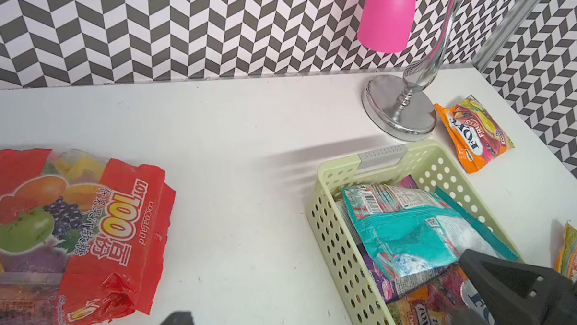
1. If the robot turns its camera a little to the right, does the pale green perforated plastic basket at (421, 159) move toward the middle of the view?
yes
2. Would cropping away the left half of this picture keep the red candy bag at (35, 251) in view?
no
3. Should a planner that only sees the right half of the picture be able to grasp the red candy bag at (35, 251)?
no
